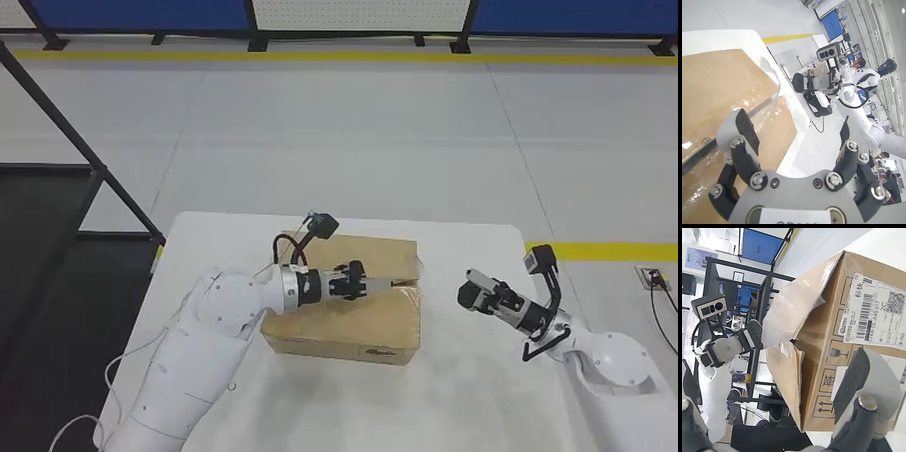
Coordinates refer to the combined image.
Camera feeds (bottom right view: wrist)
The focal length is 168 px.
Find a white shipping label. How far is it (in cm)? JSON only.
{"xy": [881, 316], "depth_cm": 21.9}
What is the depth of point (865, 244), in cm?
39.3
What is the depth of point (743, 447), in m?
0.90
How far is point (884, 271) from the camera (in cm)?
20.6
